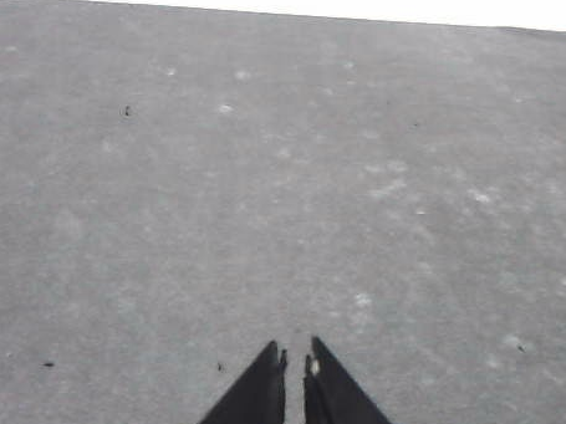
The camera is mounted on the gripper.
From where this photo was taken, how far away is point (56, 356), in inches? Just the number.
9.9
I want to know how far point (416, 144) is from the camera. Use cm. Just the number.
45.2
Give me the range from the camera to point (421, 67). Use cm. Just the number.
59.5
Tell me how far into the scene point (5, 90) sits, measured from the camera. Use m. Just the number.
0.461
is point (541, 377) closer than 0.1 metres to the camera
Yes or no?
No
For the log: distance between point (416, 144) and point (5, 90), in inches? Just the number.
13.0
